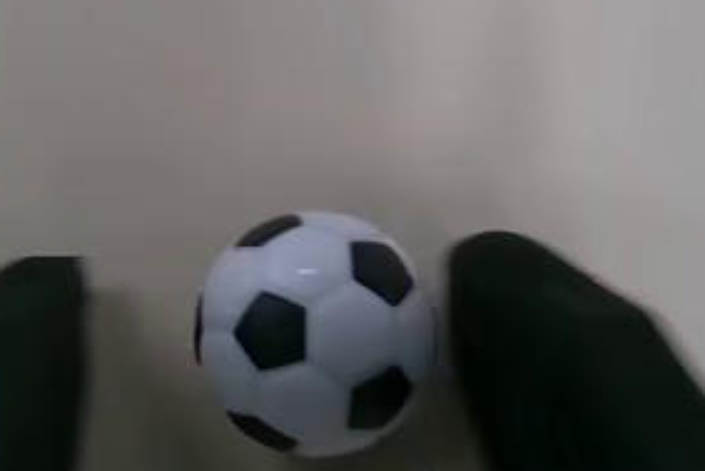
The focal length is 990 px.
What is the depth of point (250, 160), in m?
0.109
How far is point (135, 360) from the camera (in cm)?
10.0
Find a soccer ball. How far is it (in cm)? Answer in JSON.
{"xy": [320, 335], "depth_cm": 8.5}
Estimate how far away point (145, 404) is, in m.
0.098
